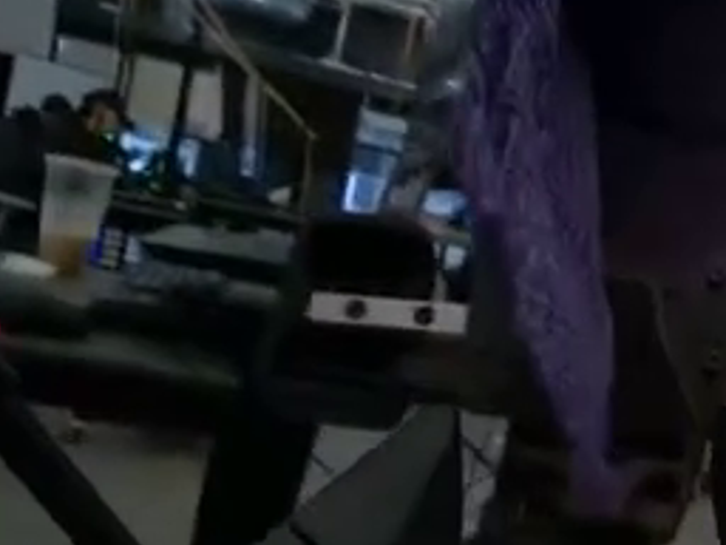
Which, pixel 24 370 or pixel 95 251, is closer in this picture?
pixel 24 370

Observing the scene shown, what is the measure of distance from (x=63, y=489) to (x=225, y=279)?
1.697ft

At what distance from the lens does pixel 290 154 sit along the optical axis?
4.250 metres

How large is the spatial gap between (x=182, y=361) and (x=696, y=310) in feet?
2.532

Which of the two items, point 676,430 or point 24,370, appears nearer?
point 676,430

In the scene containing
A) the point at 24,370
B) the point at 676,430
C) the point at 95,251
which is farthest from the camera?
the point at 95,251

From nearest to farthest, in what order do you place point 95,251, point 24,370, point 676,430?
point 676,430, point 24,370, point 95,251

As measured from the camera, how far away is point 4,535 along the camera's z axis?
2799mm

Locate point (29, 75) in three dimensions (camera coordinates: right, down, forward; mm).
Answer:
(-1726, -1039, 5160)

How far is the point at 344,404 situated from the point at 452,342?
0.120 ft

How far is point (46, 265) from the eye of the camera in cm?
142.3

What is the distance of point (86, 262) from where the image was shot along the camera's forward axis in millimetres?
1439

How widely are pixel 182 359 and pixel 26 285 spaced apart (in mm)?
238

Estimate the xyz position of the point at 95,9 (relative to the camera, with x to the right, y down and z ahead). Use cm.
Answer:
(-139.6, -139.5, 515.6)

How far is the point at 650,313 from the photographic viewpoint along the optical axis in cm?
21.3

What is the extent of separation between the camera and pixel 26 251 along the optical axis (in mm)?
1459

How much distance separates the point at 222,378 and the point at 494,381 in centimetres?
71.9

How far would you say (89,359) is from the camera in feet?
3.020

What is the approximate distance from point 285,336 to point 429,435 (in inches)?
7.07

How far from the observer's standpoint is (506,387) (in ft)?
0.768

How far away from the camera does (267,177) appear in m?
4.239

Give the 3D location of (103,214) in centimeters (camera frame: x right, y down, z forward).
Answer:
(-38.2, -8.7, 145.7)
